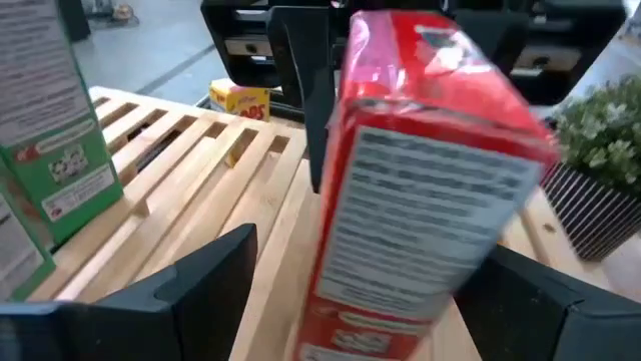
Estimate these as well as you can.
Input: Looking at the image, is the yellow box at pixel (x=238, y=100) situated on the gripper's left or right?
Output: left
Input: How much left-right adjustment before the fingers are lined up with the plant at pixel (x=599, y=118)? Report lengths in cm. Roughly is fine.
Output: 30 to the right
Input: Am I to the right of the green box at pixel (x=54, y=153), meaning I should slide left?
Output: Yes.
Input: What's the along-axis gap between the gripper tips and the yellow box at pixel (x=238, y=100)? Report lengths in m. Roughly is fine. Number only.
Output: 0.36
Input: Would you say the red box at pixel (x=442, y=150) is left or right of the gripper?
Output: right
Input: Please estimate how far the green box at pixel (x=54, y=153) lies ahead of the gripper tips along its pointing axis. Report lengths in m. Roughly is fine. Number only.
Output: 0.04
